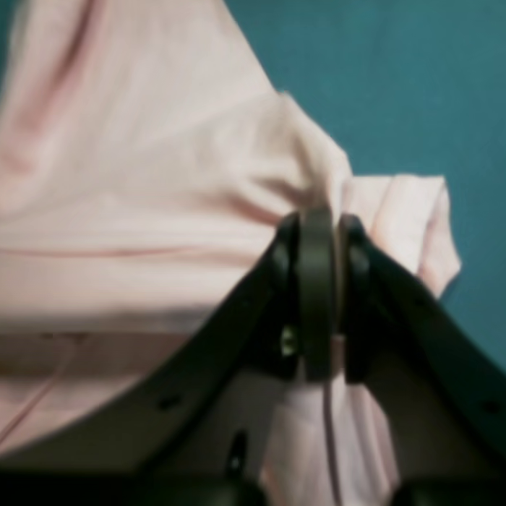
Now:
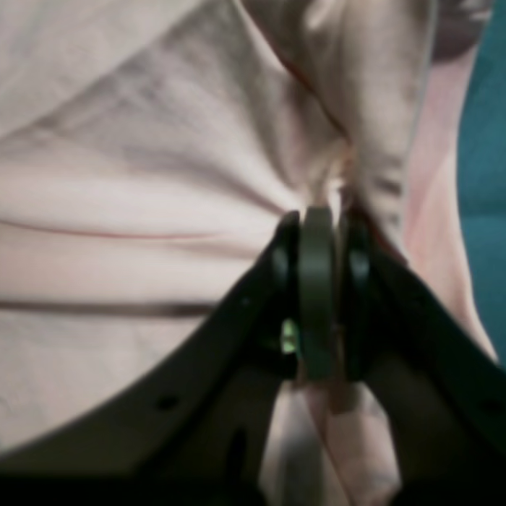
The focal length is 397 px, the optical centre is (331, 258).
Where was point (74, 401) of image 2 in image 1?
out of view
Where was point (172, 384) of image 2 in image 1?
on the gripper
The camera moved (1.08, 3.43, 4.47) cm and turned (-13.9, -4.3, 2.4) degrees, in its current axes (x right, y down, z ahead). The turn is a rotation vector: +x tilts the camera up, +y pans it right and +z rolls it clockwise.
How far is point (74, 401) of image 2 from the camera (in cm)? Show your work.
Same point in image 1: out of view, so can't triangulate
Estimated depth: about 14.6 cm
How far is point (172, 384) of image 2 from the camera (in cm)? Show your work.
Same point in image 1: it moves with the camera, so can't triangulate
Estimated depth: about 6.1 cm
